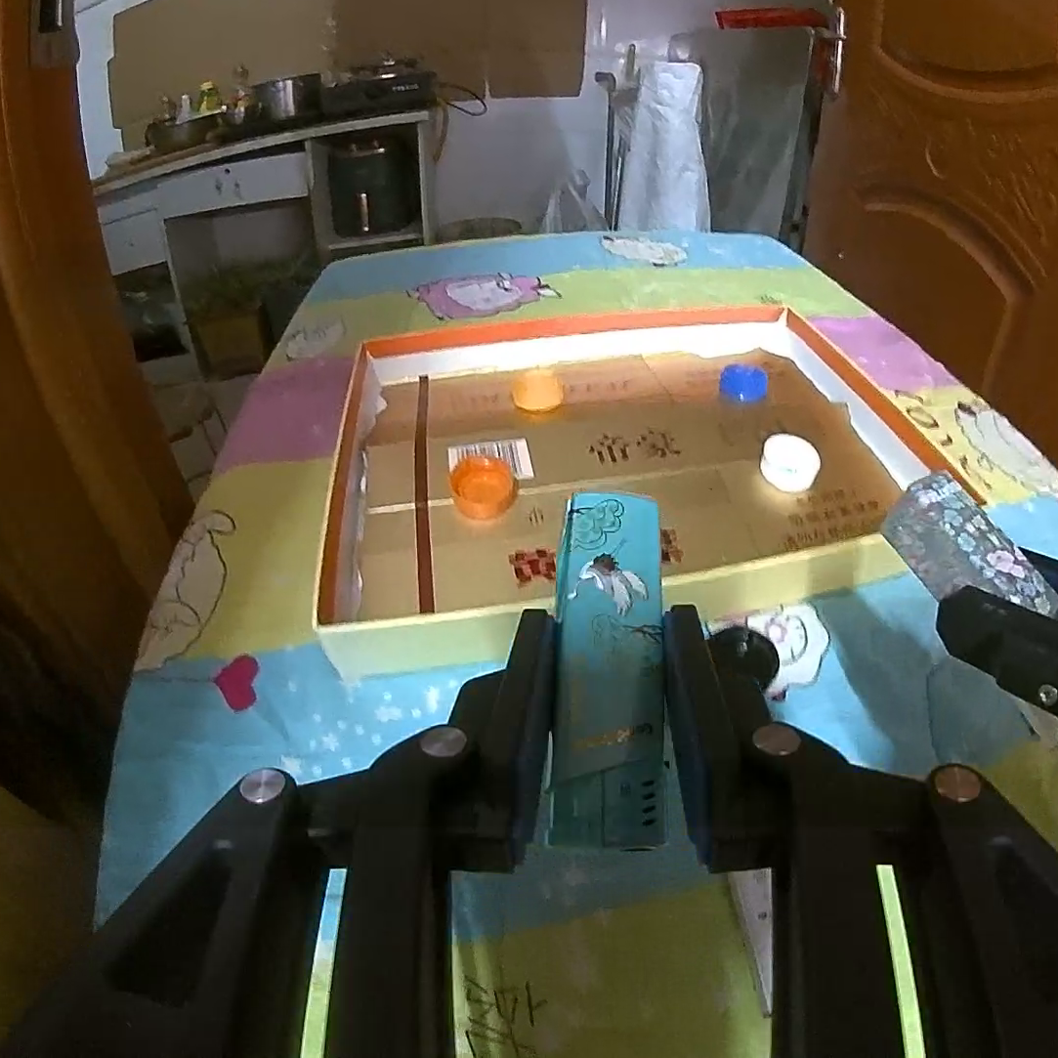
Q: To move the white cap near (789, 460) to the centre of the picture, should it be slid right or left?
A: left
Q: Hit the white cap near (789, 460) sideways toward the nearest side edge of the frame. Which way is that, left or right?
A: right
